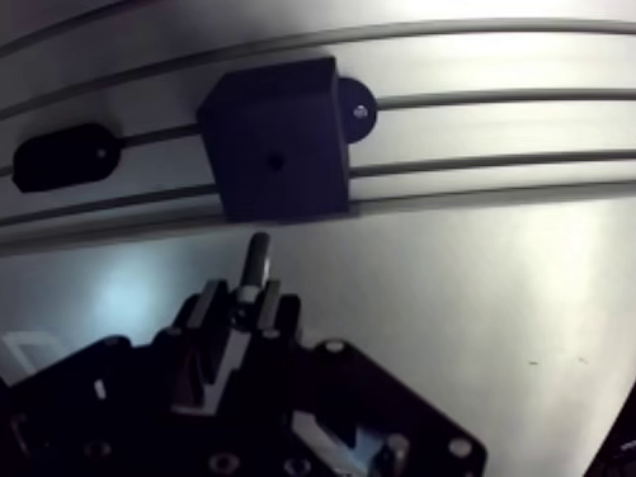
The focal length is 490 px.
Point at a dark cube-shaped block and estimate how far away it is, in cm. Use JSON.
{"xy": [268, 112], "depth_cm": 24.7}
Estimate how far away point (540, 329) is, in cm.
42.2
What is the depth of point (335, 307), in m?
0.416
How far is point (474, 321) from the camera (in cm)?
41.8
